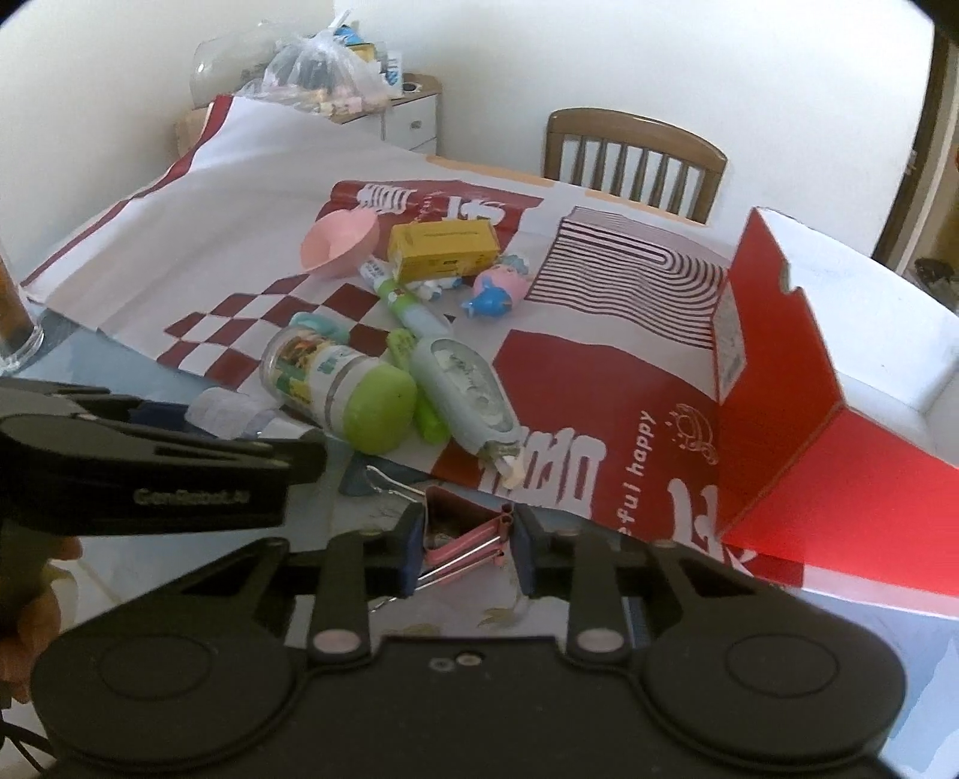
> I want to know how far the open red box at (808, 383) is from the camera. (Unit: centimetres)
about 14.5cm
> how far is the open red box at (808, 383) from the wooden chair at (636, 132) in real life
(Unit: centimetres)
about 102.0cm
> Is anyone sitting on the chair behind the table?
No, it's empty.
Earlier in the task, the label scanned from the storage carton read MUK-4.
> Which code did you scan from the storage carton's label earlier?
MUK-4
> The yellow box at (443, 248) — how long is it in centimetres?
about 7.8cm
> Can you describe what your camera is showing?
A gripper holds a clip over a table covered with a red and white printed cloth, with a jar, a small yellow box, a pink bowl-shaped item and other small things in a pile, an open box to the right and a chair behind.
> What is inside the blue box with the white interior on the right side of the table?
The box on the right is red on the outside, not blue, and no contents can be seen in it.
